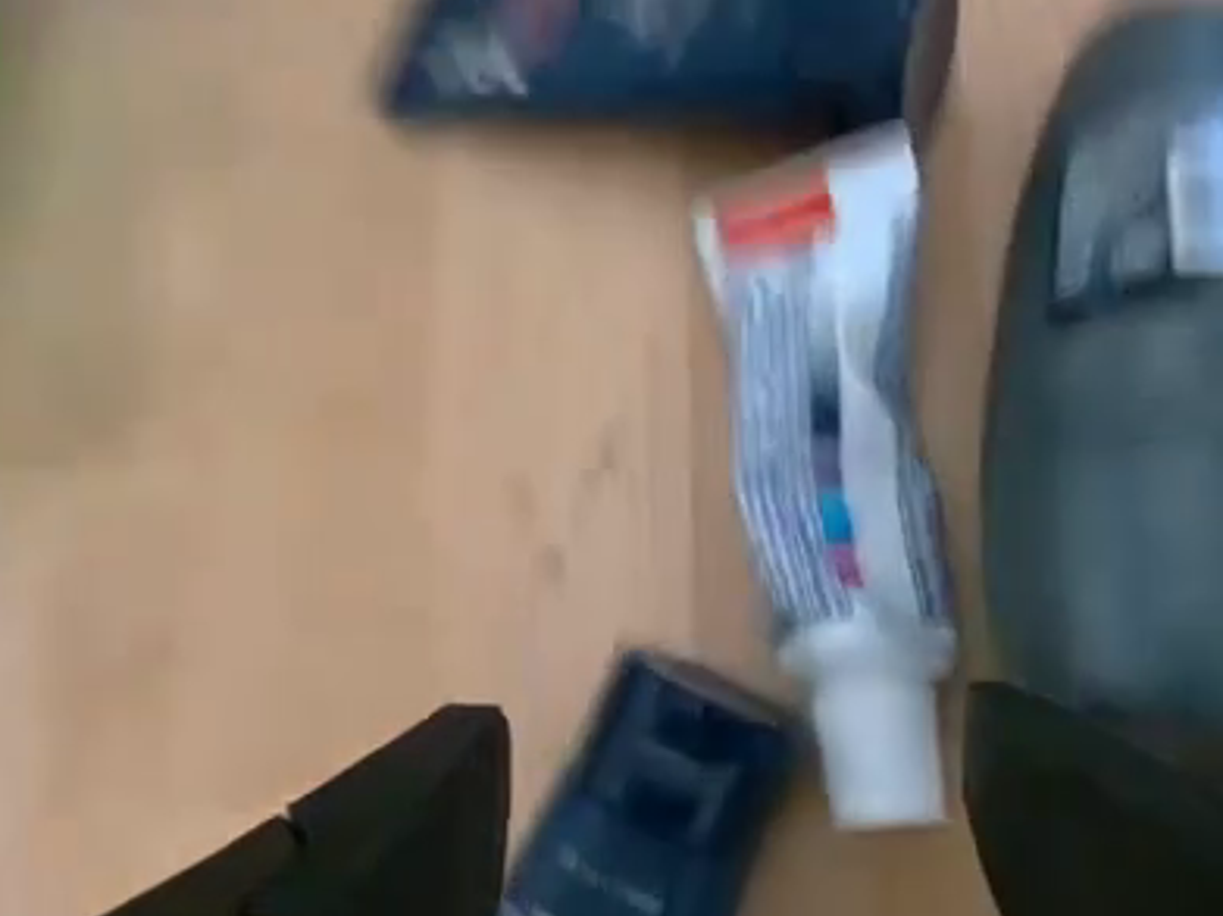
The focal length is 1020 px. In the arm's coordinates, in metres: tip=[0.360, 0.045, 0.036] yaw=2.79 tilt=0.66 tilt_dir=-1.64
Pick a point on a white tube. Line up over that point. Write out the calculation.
White tube: pixel (833, 467)
Going straight down, the gripper lands at: (759, 743)
Gap right in the image ≈ 0.012 m
Gap up in the image ≈ 0.032 m
Image right, in the arm's axes = (cos(yaw), sin(yaw)) = (cos(2.79), sin(2.79)) = (-0.939, 0.344)
Image up, in the arm's axes = (-sin(yaw), cos(yaw)) = (-0.344, -0.939)
Move = gap right × image right + gap up × image up = 0.012 × (-0.939, 0.344) + 0.032 × (-0.344, -0.939) = (-0.022, -0.026) m
New position = tip + move = (0.360, 0.045) + (-0.022, -0.026) = (0.338, 0.019) m
Length of the move = √((-0.022)² + (-0.026)²) = 0.034 m
Lined up before the move (within 0.02 m)? 0.034 ≥ 0.02, so no
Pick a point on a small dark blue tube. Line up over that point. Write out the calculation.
Small dark blue tube: pixel (630, 876)
Going straight down, the gripper lands at: (759, 743)
Gap right in the image ≈ -0.018 m
Gap up in the image ≈ -0.018 m
Image right, in the arm's axes = (cos(yaw), sin(yaw)) = (cos(2.79), sin(2.79)) = (-0.939, 0.344)
Image up, in the arm's axes = (-sin(yaw), cos(yaw)) = (-0.344, -0.939)
Move = gap right × image right + gap up × image up = -0.018 × (-0.939, 0.344) + (-0.018) × (-0.344, -0.939) = (0.023, 0.011) m
New position = tip + move = (0.360, 0.045) + (0.023, 0.011) = (0.383, 0.056) m
Length of the move = √(0.023² + 0.011²) = 0.025 m
Lined up before the move (within 0.02 m)? 0.025 ≥ 0.02, so no
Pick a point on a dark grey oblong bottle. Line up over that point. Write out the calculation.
Dark grey oblong bottle: pixel (1180, 439)
Going straight down, the gripper lands at: (759, 743)
Gap right in the image ≈ 0.049 m
Gap up in the image ≈ 0.029 m
Image right, in the arm's axes = (cos(yaw), sin(yaw)) = (cos(2.79), sin(2.79)) = (-0.939, 0.344)
Image up, in the arm's axes = (-sin(yaw), cos(yaw)) = (-0.344, -0.939)
Move = gap right × image right + gap up × image up = 0.049 × (-0.939, 0.344) + 0.029 × (-0.344, -0.939) = (-0.056, -0.010) m
New position = tip + move = (0.360, 0.045) + (-0.056, -0.010) = (0.304, 0.035) m
Length of the move = √((-0.056)² + (-0.010)²) = 0.057 m
Lined up before the move (within 0.02 m)? 0.057 ≥ 0.02, so no
